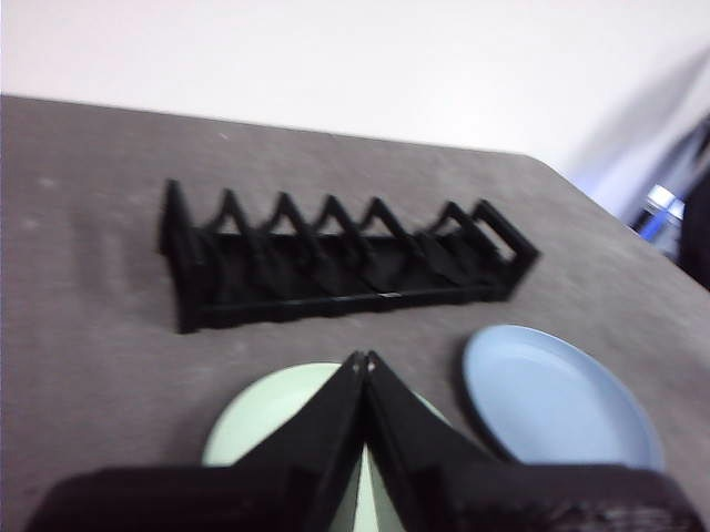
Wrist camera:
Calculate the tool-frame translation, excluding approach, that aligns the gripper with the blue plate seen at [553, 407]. 7.4 inches to the right, 9.3 inches down.
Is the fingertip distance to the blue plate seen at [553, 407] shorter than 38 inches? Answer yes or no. Yes.
